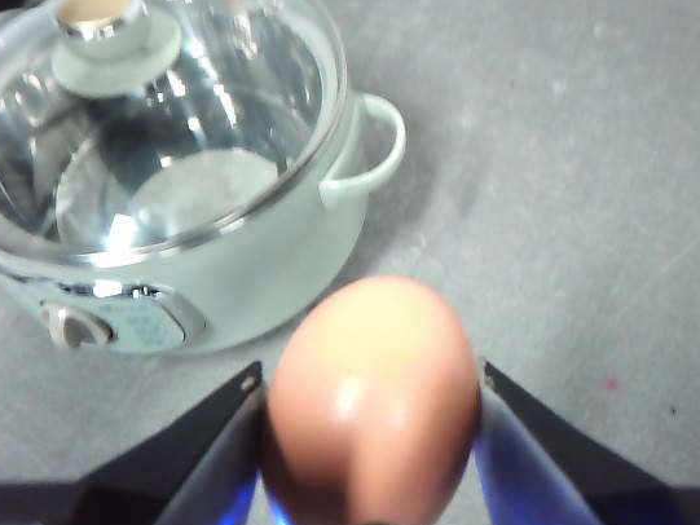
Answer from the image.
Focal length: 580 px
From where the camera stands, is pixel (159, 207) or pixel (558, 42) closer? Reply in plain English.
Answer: Looking at pixel (159, 207) and pixel (558, 42), the camera sits closer to pixel (159, 207).
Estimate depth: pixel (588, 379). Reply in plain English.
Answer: From the lens, pixel (588, 379) is about 37.4cm away.
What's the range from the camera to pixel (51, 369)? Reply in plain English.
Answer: From the lens, pixel (51, 369) is about 41.0cm away.
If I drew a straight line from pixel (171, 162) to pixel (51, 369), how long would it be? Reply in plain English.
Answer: The estimated distance from pixel (51, 369) to pixel (171, 162) is 18.0cm.
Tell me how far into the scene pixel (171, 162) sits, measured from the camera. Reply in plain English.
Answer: By my estimate, pixel (171, 162) is 47.8cm from the camera.
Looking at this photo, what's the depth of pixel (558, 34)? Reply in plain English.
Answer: The depth of pixel (558, 34) is 54.4cm.
